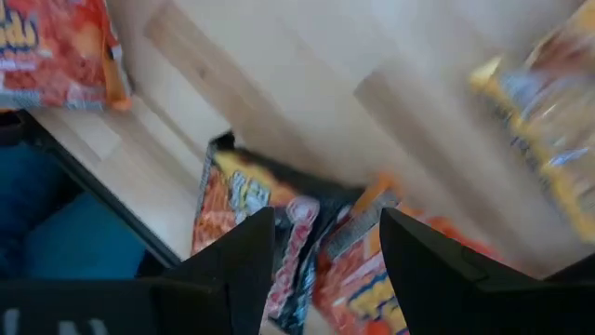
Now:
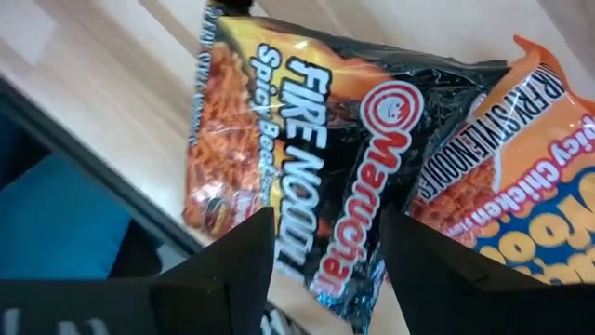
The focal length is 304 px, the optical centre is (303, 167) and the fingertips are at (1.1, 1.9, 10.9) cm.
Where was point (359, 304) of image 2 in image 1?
[292, 322]
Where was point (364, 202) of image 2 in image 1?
[290, 261]
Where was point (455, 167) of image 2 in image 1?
[347, 241]
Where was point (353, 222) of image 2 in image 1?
[285, 272]
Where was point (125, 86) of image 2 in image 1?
[157, 174]
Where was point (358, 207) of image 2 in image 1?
[288, 263]
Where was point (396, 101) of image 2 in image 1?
[304, 207]
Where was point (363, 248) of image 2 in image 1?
[293, 288]
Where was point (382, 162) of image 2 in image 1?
[298, 240]
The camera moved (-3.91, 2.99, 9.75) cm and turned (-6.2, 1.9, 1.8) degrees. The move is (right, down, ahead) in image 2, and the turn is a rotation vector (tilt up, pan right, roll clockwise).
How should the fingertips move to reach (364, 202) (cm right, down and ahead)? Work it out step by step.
Match in image 1: (290, 261)
Lens distortion: small
Corrected for the turn = (290, 261) rotated by (6.2, -1.9, -1.8) degrees = (283, 227)
Disparity in x = 283 - 364 = -81 px
Pixels from centre = 283 - 303 = -20 px
Depth = (focal length × move right - pixels from centre × move ahead) / disparity = (304 × (-3.91) - (-20) × 9.75) / (-81) = (-1188.64 - (-195)) / (-81) = -993.64 / (-81) = 12.3 cm
Right of the camera = (x - centre x) × depth / focal length = (364 - 303) × 12.3 / 304 = 2.5 cm
Down from the camera = (y - centre y) × depth / focal length = (202 - 167) × 12.3 / 304 = 1.4 cm
From the fingertips = (right, down, depth) - fingertips = (2.5, 1.4, 12.3) - (1.1, 1.9, 10.9) = (1.4, -0.5, 1.4) cm
If I closed now, would that point be between the fingertips? maybe
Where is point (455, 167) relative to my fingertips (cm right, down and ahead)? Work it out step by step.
Match in image 1: (347, 241)
Lens distortion: small
Corrected for the turn = (347, 241) rotated by (6.2, -1.9, -1.8) degrees = (338, 205)
Disparity in x = 338 - 455 = -117 px
Pixels from centre = 338 - 303 = 35 px
Depth = (focal length × move right - pixels from centre × move ahead) / disparity = (304 × (-3.91) - 35 × 9.75) / (-117) = (-1188.64 - 341.25) / (-117) = -1529.89 / (-117) = 13.1 cm
Right of the camera = (x - centre x) × depth / focal length = (455 - 303) × 13.1 / 304 = 6.5 cm
Down from the camera = (y - centre y) × depth / focal length = (167 - 167) × 13.1 / 304 = 0.0 cm
From the fingertips = (right, down, depth) - fingertips = (6.5, 0.0, 13.1) - (1.1, 1.9, 10.9) = (5.4, -1.9, 2.2) cm
If I closed now, would that point be between the fingertips? no
